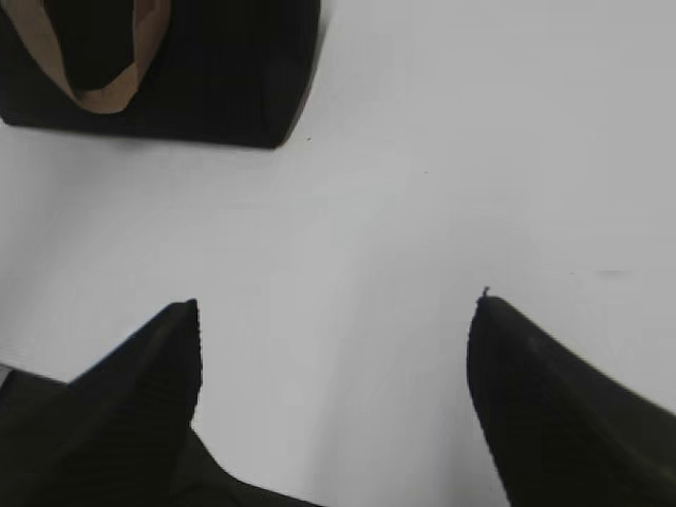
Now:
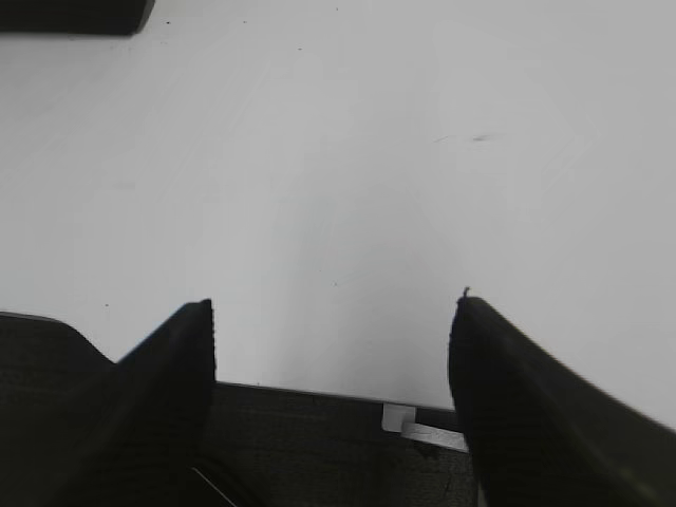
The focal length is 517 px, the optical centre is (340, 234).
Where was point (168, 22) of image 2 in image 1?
[309, 139]
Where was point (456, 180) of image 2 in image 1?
[581, 317]
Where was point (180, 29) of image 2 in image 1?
[315, 146]
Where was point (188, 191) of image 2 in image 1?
[308, 300]
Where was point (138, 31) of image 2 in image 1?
[280, 145]
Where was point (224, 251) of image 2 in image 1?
[336, 365]
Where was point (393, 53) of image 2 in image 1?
[517, 181]
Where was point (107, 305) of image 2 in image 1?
[222, 406]
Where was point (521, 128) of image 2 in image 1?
[653, 268]
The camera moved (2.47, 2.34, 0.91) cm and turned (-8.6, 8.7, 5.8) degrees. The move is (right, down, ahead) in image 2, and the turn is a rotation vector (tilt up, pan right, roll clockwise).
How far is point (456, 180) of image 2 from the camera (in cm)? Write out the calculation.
Same point in image 1: (581, 317)
Lens distortion: small
With the camera's turn undone = (581, 317) rotated by (8.6, -8.7, -5.8) degrees = (492, 217)
Parallax in y = 217 − 180 = 37 px
Pixels from centre = 217 − 234 = -17 px
Depth = (focal length × move down − pixels from centre × move ahead) ÷ parallax = (517 × 2.34 − (-17) × 0.91) ÷ 37 = (1209.78 − (-15.47)) ÷ 37 = 1225.25 ÷ 37 = 33.1 cm
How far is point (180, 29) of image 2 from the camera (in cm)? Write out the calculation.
Same point in image 1: (315, 146)
Lens distortion: small
With the camera's turn undone = (315, 146) rotated by (8.6, -8.7, -5.8) degrees = (219, 68)
Parallax in x = 219 − 180 = 39 px
Pixels from centre = 219 − 340 = -121 px
Depth = (focal length × move right − pixels from centre × move ahead) ÷ parallax = (517 × 2.47 − (-121) × 0.91) ÷ 39 = (1276.99 − (-110.11)) ÷ 39 = 1387.1 ÷ 39 = 35.6 cm
